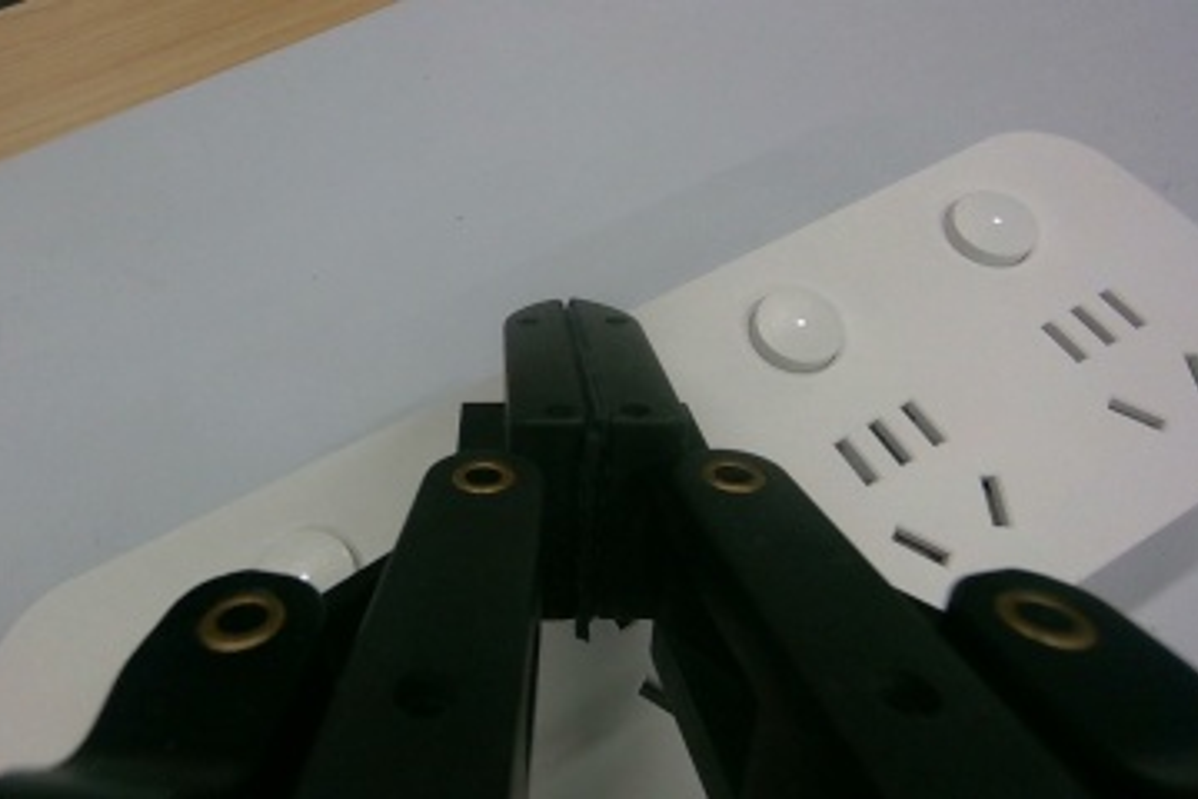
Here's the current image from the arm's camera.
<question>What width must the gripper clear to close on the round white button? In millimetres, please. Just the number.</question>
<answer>15</answer>
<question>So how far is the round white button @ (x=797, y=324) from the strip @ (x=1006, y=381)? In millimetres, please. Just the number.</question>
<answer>33</answer>
